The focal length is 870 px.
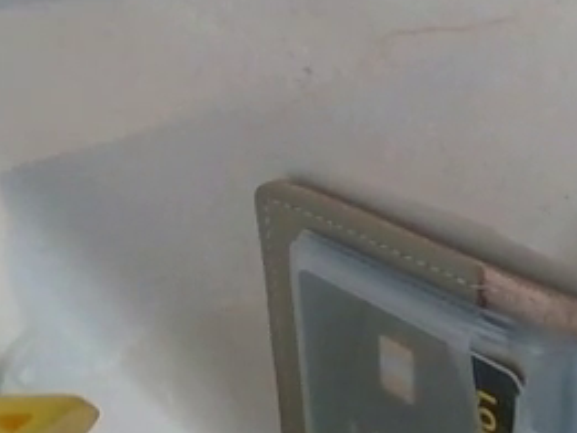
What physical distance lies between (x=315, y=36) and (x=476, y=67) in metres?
0.037

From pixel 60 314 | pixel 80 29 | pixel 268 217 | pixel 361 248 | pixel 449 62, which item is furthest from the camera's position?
pixel 60 314

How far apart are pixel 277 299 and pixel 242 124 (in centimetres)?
3.7

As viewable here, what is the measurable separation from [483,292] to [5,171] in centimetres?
21.1

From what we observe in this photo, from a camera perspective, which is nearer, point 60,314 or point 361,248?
point 361,248

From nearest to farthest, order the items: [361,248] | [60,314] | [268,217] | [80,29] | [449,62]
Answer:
[449,62], [361,248], [268,217], [80,29], [60,314]

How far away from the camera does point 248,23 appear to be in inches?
6.62

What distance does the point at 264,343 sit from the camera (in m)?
0.202

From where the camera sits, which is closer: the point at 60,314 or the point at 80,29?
the point at 80,29

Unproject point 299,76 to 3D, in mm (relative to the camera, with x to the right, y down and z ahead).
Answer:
(3, -25, 160)

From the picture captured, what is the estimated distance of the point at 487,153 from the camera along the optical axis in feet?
0.423

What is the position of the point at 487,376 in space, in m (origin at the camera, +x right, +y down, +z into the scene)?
(0.030, 0.025, 0.130)

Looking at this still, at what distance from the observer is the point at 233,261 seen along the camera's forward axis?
0.202 meters

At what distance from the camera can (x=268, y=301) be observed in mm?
191

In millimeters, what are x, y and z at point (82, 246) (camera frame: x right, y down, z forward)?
(-60, 9, 273)

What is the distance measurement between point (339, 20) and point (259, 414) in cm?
10.8

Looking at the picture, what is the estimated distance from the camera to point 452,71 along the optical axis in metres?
0.129

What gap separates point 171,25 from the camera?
191 mm

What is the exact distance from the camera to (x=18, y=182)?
29.9 centimetres

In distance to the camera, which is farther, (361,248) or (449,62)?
(361,248)

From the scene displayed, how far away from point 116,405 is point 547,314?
0.202 m

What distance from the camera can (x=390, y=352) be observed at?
0.148m

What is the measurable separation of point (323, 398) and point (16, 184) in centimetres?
16.7
